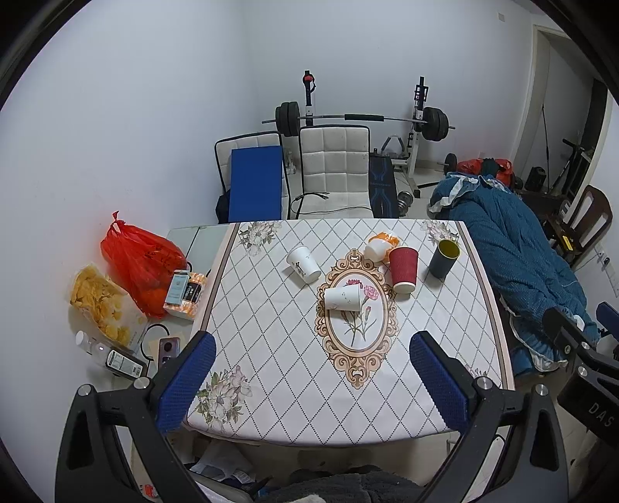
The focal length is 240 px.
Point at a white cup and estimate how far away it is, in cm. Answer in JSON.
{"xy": [341, 298], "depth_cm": 58.7}
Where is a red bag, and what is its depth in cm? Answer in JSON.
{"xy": [141, 259], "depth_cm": 58.6}
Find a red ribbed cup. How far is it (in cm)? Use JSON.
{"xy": [403, 270], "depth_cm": 61.9}
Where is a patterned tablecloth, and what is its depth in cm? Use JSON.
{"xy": [271, 348], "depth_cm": 57.4}
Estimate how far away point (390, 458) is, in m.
0.86
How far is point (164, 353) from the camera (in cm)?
56.0
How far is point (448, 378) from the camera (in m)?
0.08
